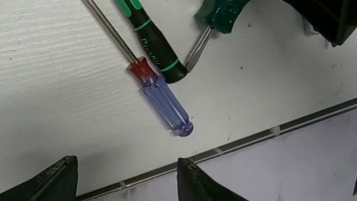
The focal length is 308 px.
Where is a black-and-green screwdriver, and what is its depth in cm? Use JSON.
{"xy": [139, 21], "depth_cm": 20.8}
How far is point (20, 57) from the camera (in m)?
0.20
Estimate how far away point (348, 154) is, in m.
0.35
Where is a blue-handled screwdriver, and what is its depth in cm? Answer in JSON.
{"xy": [166, 103], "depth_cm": 23.6}
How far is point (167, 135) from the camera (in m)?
0.26
